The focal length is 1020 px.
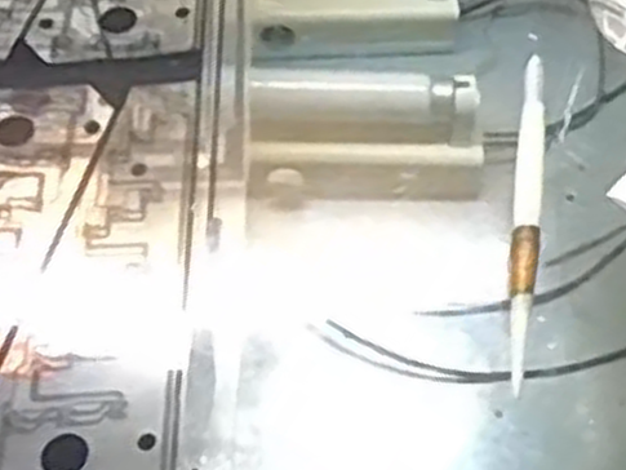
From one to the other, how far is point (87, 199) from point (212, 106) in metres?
0.06

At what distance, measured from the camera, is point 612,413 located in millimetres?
502

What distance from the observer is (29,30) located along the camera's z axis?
40.0 centimetres

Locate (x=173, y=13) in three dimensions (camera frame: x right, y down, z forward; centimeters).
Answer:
(-5.4, -8.7, 40.4)

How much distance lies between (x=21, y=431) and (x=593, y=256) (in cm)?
32.8

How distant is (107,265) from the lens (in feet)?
1.16

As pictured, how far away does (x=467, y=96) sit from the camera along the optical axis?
1.699ft

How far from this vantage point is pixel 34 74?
0.39m

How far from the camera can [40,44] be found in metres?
0.40

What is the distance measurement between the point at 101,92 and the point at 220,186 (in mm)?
62

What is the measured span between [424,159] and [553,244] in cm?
8.4

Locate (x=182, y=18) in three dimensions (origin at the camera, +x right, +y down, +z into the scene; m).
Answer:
(-0.050, -0.084, 0.402)

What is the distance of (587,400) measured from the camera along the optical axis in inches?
19.81

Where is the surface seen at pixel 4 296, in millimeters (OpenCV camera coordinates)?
(-100, 20, 350)

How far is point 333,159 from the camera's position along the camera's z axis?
1.801 feet

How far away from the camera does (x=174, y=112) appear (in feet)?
1.24
